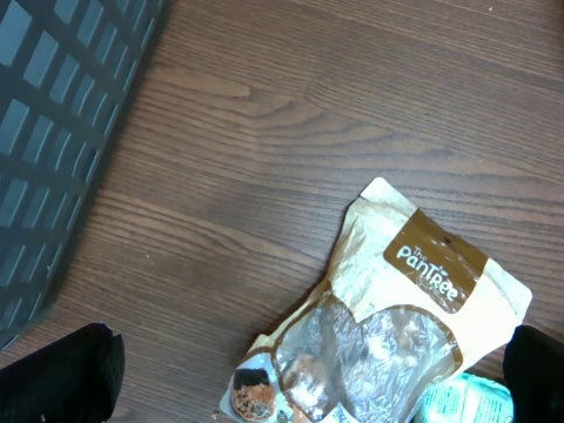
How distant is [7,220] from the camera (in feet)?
0.690

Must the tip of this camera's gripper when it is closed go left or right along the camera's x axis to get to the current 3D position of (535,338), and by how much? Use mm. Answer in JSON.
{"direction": "right", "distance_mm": 52}

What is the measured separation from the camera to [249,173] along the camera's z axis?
0.330 meters

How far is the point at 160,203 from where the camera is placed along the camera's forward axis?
0.329 meters

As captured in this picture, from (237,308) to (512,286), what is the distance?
22.5 centimetres

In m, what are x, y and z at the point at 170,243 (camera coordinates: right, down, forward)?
(-0.093, 0.027, 0.325)

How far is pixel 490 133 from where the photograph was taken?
1.084 feet

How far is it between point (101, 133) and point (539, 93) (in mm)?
372

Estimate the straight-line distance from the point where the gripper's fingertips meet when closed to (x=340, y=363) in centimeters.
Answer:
20.2

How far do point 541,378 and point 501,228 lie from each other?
281 mm

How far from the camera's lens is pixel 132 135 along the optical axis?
13.23 inches

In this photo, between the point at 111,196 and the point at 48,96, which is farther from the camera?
the point at 111,196

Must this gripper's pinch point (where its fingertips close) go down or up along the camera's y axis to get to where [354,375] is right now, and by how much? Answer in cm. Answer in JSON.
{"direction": "down", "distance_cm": 8.5}

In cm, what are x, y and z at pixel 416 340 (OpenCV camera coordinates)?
(10.1, 9.6, 28.0)

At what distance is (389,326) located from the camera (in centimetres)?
27.9

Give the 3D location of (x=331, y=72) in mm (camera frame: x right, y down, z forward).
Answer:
(45, -125, 340)

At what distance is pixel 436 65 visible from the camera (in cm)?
33.9

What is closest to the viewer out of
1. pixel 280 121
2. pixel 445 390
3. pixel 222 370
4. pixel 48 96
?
pixel 48 96

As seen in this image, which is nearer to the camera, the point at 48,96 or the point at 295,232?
the point at 48,96

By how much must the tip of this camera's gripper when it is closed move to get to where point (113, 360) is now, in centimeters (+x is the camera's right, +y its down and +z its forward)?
(-4.6, 0.3, 0.1)

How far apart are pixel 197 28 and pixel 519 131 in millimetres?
304

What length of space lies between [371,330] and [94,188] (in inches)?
9.57

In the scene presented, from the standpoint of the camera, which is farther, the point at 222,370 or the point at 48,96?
the point at 222,370

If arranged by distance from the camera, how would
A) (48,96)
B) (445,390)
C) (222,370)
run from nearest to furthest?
(48,96) < (445,390) < (222,370)

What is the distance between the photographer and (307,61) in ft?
1.119

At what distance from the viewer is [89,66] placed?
0.233 m

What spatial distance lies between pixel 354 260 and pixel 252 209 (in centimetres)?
9.7
